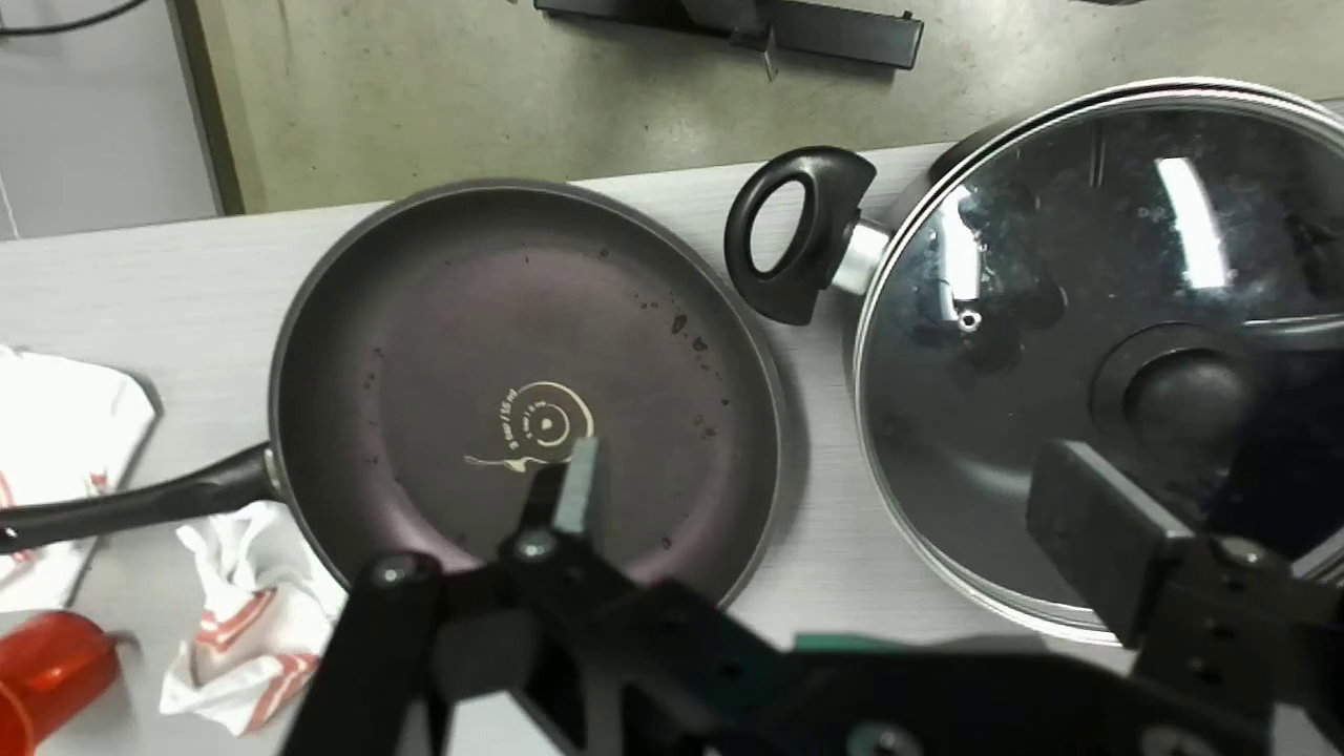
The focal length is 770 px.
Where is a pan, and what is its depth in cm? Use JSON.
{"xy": [525, 387], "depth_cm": 50.5}
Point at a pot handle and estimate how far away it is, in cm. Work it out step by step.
Pixel: (825, 232)
Edges: (754, 309), (824, 146)
Apparent size = sqrt((824 - 754)^2 + (309 - 146)^2) = 177 px
Real size ≈ 7.9 cm
Distance from the camera = focal length * real size / apparent size = 770 * 7.9 / 177 = 34.4 cm
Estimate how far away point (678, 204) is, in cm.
45.9
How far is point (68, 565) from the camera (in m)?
0.583
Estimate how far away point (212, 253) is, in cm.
51.1
